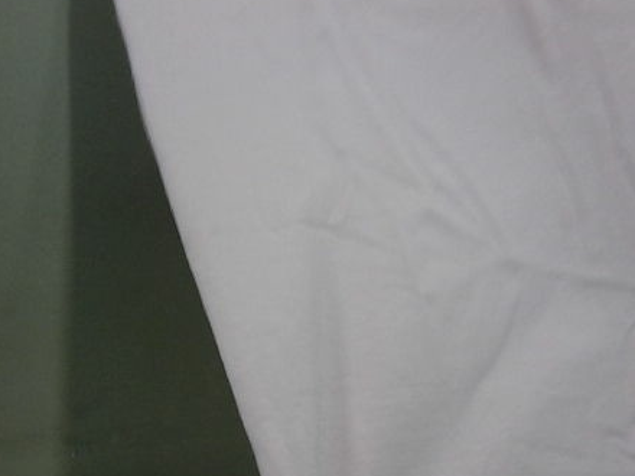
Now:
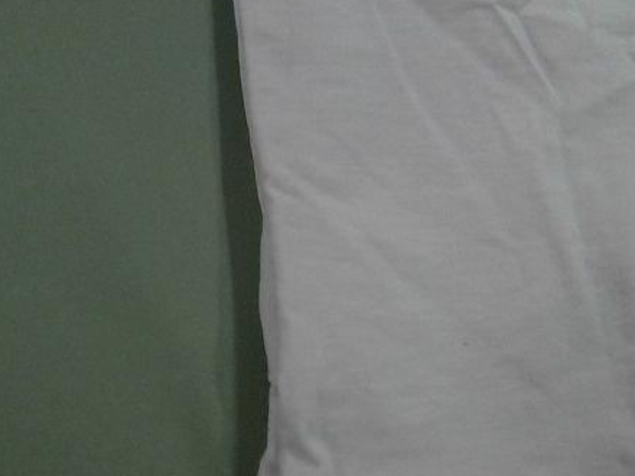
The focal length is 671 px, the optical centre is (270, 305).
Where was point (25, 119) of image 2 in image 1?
out of view
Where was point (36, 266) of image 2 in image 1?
out of view
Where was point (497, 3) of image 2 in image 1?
out of view
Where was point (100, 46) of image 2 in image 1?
out of view
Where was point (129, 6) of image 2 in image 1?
out of view
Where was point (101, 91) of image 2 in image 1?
out of view
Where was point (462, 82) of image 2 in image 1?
out of view
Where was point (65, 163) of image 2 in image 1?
out of view
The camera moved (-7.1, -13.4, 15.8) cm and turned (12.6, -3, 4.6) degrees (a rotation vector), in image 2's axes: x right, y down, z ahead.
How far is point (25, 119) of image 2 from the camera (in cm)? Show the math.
In image 1: out of view, so can't triangulate
Estimated depth ≈ 19.2 cm
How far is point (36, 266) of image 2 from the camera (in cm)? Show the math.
In image 1: out of view, so can't triangulate
Estimated depth ≈ 18.3 cm
